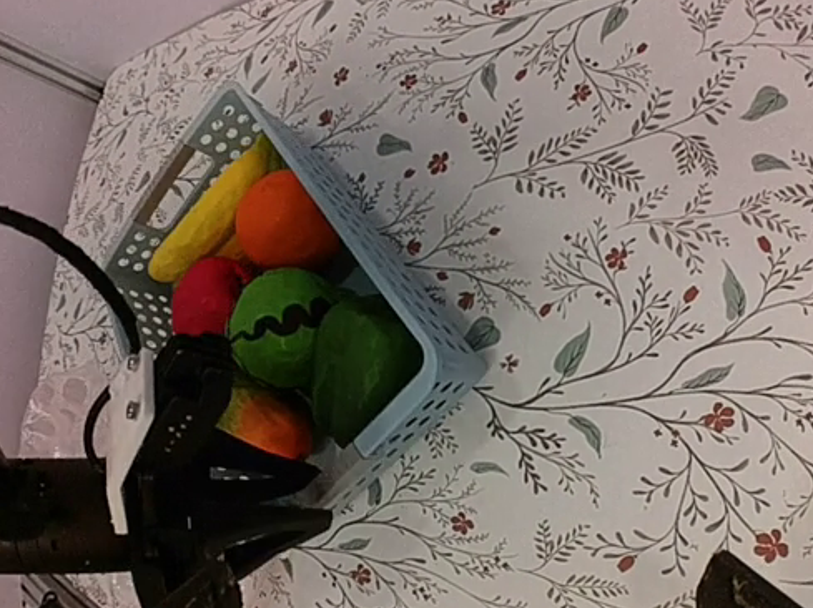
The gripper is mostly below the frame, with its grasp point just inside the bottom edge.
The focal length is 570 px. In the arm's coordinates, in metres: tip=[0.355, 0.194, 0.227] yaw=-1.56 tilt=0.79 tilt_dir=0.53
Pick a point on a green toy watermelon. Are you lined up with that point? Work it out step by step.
Green toy watermelon: at (283, 306)
Going straight down, the gripper lands at: (650, 478)
Error right in the picture ≈ -0.192 m
Error up in the picture ≈ 0.105 m
Picture right, in the arm's axes = (cos(yaw), sin(yaw)) = (cos(-1.56), sin(-1.56)) = (0.011, -1.000)
Picture up, in the arm's axes = (-sin(yaw), cos(yaw)) = (1.000, 0.011)
Move = error right × picture right + error up × picture up = -0.192 × (0.011, -1.000) + 0.105 × (1.000, 0.011) = (0.103, 0.193) m
Target = tip + move = (0.355, 0.194) + (0.103, 0.193) = (0.458, 0.387) m
Length of the move = √(0.103² + 0.193²) = 0.219 m
Lined up (within 0.02 m)? 0.219 ≥ 0.02, so no
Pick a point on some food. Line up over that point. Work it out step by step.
Food: at (205, 228)
Going straight down, the gripper lands at: (650, 478)
Error right in the picture ≈ -0.282 m
Error up in the picture ≈ 0.175 m
Picture right, in the arm's axes = (cos(yaw), sin(yaw)) = (cos(-1.56), sin(-1.56)) = (0.011, -1.000)
Picture up, in the arm's axes = (-sin(yaw), cos(yaw)) = (1.000, 0.011)
Move = error right × picture right + error up × picture up = -0.282 × (0.011, -1.000) + 0.175 × (1.000, 0.011) = (0.172, 0.284) m
Target = tip + move = (0.355, 0.194) + (0.172, 0.284) = (0.527, 0.478) m
Length of the move = √(0.172² + 0.284²) = 0.332 m
Lined up already (within 0.02 m)? 0.332 ≥ 0.02, so no
